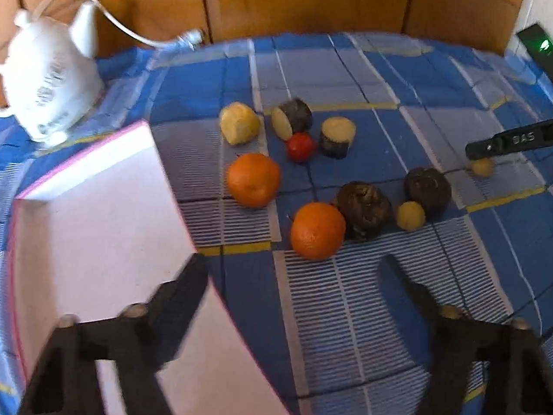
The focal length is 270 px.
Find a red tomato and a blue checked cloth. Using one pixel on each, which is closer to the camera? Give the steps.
Red tomato: at (300, 146), depth ≈ 23.3 cm
Blue checked cloth: at (381, 90), depth ≈ 32.5 cm
Depths: 23.3 < 32.5
Closer to the camera: red tomato
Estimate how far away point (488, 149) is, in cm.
20.4
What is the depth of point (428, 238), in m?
0.198
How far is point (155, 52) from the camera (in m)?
0.397
